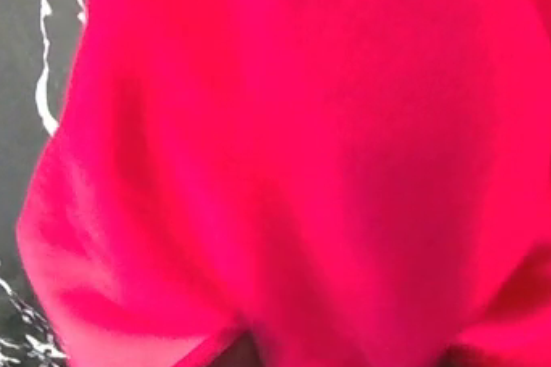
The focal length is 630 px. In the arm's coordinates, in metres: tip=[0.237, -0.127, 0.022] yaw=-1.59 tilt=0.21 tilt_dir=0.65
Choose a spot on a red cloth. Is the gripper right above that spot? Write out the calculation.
Red cloth: at (395, 119)
Where the gripper would land: (337, 343)
Offset right in the picture ≈ 0.010 m
Offset up in the picture ≈ 0.063 m
Picture right, in the arm's axes = (cos(yaw), sin(yaw)) = (cos(-1.59), sin(-1.59)) = (-0.019, -1.000)
Picture up, in the arm's axes = (-sin(yaw), cos(yaw)) = (1.000, -0.019)
Move = offset right · picture right + offset up · picture up = 0.010 · (-0.019, -1.000) + 0.063 · (1.000, -0.019) = (0.063, -0.011) m
New position = tip + move = (0.237, -0.127) + (0.063, -0.011) = (0.300, -0.138) m
Distance to move = √(0.063² + (-0.011)²) = 0.064 m
Lined up (within 0.02 m)? 0.064 ≥ 0.02, so no
